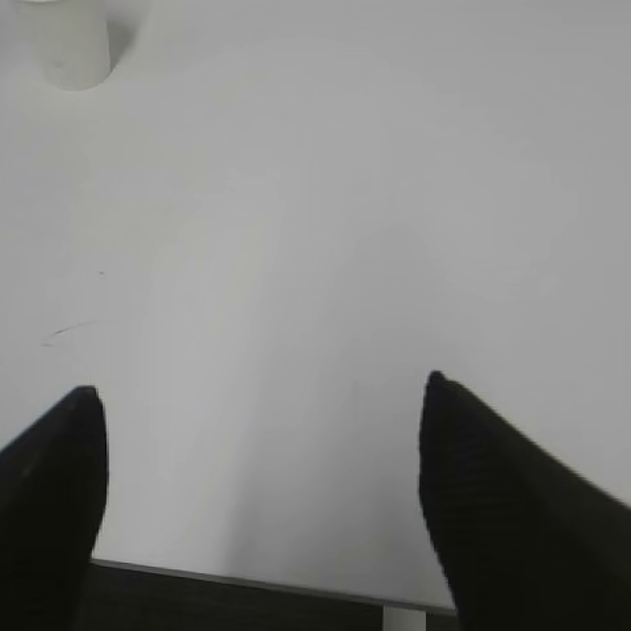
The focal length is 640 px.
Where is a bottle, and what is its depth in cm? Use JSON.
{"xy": [66, 32], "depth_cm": 45.6}
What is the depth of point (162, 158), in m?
0.462
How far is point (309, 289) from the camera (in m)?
0.398
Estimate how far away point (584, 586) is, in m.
0.066
